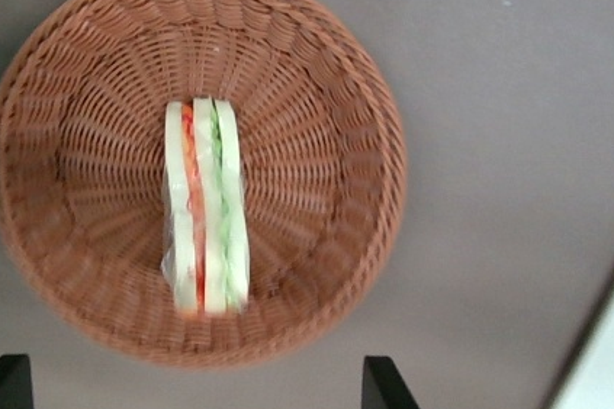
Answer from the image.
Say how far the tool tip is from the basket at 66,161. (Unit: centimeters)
It's 31.1 centimeters.
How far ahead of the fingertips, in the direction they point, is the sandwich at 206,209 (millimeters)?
205 millimeters ahead.
